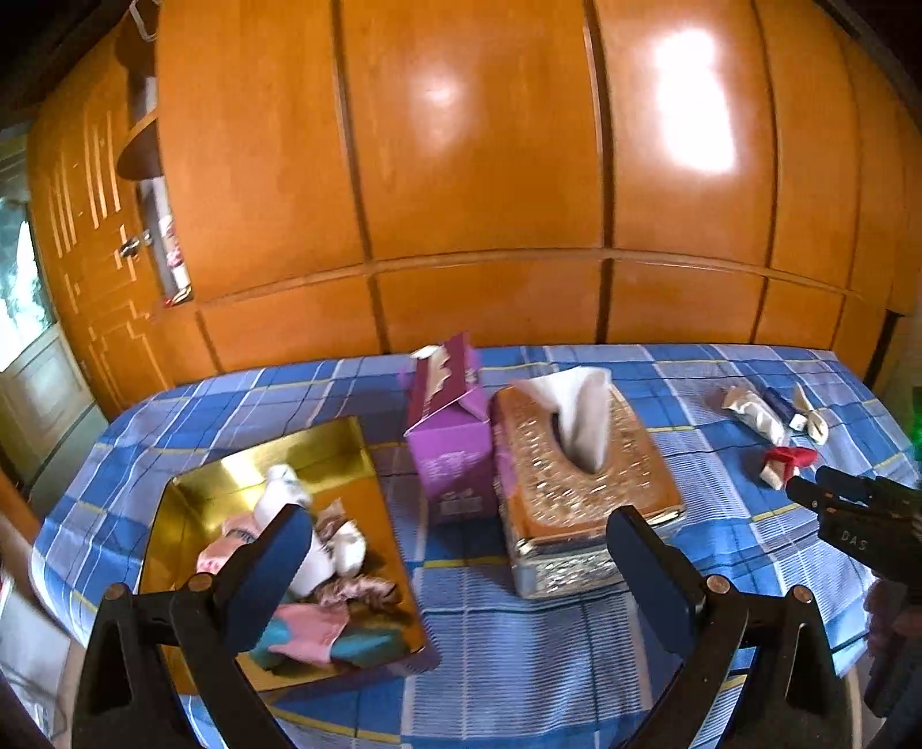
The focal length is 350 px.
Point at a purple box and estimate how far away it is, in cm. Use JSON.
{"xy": [449, 435], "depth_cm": 25.4}
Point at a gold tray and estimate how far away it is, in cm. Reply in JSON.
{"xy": [328, 456], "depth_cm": 39.8}
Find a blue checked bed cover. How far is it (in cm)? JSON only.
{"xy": [571, 672], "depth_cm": 18.9}
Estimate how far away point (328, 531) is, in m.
0.266
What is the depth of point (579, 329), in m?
0.586
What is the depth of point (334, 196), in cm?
45.7
